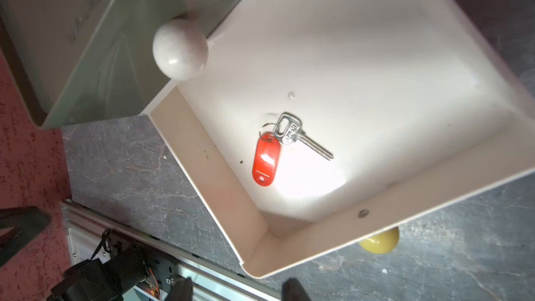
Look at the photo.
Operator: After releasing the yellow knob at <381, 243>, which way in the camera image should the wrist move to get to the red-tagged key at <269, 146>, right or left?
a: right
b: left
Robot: b
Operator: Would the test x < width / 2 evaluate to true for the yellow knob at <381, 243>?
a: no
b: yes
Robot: a
